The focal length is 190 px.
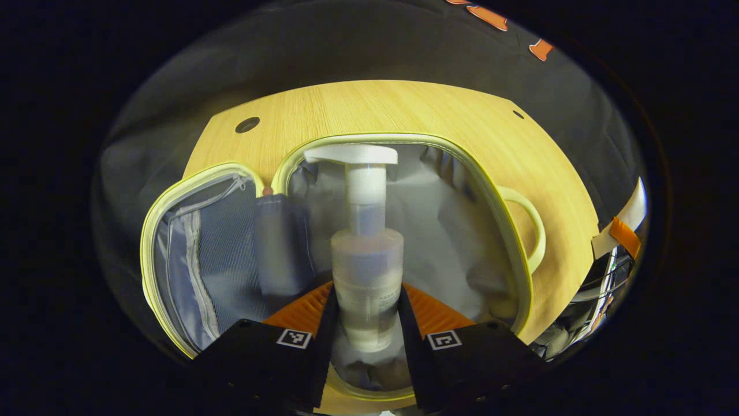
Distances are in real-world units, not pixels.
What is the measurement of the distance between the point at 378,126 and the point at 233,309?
369 mm

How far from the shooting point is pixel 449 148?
0.19 meters

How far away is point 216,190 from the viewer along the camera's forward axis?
164 mm

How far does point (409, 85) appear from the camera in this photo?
1.252 feet

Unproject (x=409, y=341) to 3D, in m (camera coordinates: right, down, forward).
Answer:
(0.020, 0.074, 0.069)

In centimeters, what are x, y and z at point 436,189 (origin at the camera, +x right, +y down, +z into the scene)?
(8.2, -3.0, 21.3)

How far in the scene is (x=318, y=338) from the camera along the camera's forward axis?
0.221 feet

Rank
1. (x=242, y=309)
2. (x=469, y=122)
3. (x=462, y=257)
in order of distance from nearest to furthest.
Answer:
(x=242, y=309) → (x=462, y=257) → (x=469, y=122)

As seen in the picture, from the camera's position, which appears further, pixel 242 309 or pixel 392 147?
pixel 392 147

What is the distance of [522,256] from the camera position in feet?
0.41

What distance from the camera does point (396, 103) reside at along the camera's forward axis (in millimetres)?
339

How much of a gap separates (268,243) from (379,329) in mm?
112

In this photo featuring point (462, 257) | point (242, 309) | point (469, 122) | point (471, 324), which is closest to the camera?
point (471, 324)

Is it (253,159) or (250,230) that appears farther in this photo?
(253,159)

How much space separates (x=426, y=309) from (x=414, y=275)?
3.23 inches

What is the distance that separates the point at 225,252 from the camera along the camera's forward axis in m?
0.14

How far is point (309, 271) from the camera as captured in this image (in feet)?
0.51

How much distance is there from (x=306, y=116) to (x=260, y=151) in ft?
0.39

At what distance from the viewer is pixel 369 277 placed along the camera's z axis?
9.6 centimetres

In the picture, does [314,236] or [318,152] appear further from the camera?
[314,236]

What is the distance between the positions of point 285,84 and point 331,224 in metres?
0.42

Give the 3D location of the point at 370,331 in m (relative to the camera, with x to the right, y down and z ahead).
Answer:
(0.001, 0.101, 0.110)
